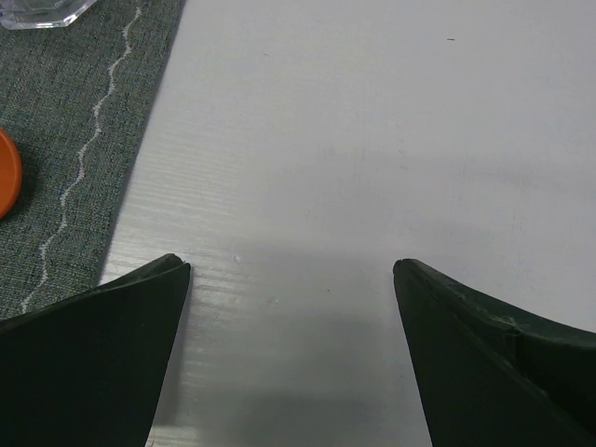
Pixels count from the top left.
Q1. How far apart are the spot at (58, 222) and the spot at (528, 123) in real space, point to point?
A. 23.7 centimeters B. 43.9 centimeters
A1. A

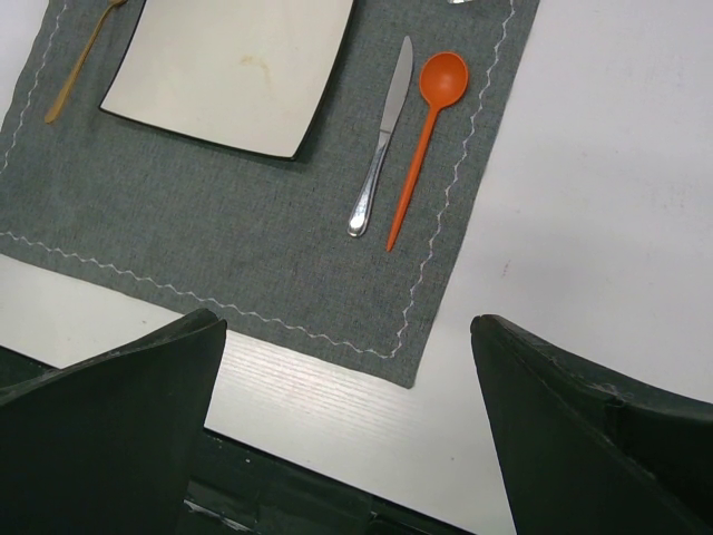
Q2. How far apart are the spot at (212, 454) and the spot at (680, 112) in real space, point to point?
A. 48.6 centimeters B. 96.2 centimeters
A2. A

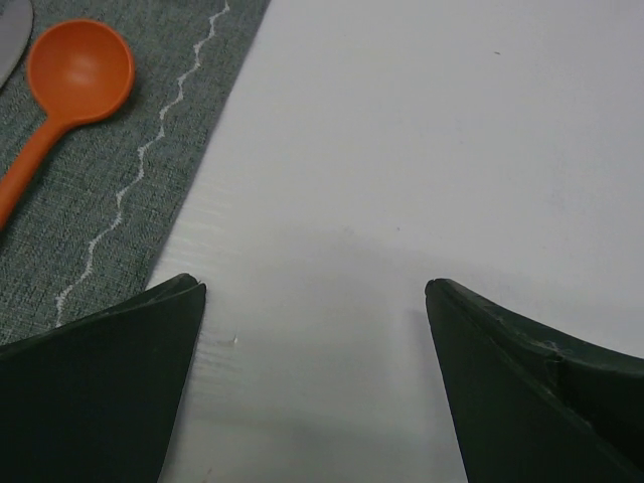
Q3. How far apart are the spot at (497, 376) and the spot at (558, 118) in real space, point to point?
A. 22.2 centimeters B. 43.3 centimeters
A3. A

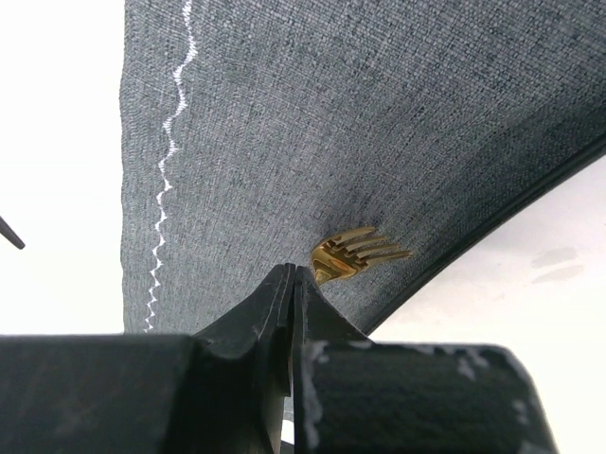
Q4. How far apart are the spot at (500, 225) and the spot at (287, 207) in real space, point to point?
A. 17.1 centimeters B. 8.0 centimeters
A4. B

